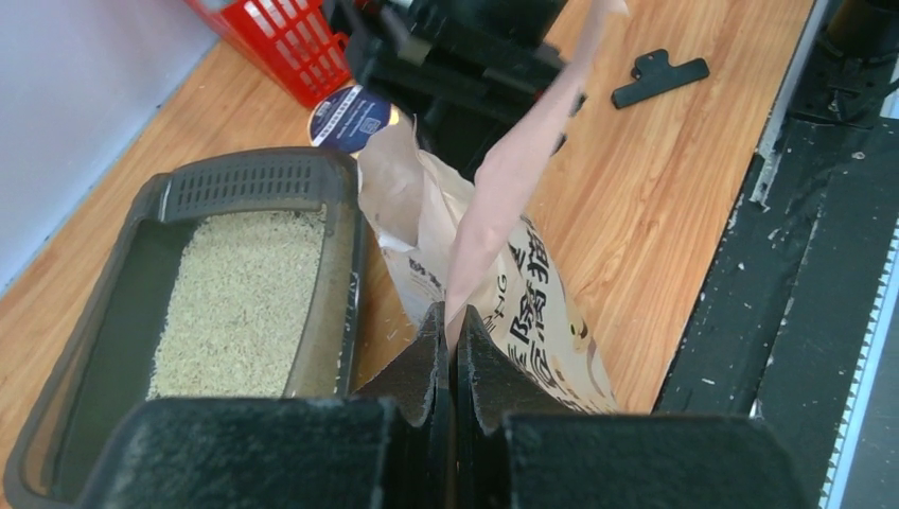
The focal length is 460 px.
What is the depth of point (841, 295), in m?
0.366
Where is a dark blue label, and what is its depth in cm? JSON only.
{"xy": [351, 113], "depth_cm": 50.3}
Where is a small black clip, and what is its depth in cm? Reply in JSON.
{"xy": [659, 79], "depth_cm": 47.7}
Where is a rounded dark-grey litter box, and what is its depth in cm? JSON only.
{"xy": [204, 323], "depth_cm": 47.3}
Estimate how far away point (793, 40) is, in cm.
47.3
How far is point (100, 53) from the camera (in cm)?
57.5
